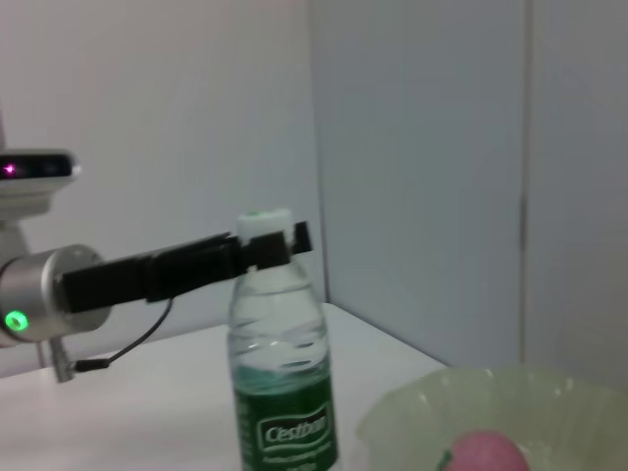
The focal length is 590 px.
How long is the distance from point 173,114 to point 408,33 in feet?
1.04

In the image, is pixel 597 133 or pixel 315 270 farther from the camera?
pixel 315 270

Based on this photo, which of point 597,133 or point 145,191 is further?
point 145,191

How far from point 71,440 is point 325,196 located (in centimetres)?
46.0

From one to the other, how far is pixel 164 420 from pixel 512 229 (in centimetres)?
38.4

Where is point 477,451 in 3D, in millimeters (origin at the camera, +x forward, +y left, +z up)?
(403, -105, -145)

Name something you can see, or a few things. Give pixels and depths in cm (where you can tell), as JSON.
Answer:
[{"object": "bottle", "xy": [284, 384], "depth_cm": 39.6}, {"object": "peach", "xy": [486, 457]}, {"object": "fruit plate", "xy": [413, 413], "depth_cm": 49.2}]

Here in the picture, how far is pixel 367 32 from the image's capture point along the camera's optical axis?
69.6 cm

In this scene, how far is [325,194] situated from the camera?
0.87 meters

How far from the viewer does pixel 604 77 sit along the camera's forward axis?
0.44m

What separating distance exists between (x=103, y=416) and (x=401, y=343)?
348mm

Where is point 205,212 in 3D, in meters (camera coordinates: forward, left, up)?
(0.811, 0.157, 0.034)

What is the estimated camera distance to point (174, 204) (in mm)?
789

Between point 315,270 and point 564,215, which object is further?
point 315,270

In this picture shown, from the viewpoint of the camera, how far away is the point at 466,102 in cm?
56.9

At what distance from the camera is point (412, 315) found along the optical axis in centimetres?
71.5

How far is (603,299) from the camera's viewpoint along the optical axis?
471 millimetres

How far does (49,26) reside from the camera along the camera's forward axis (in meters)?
0.68
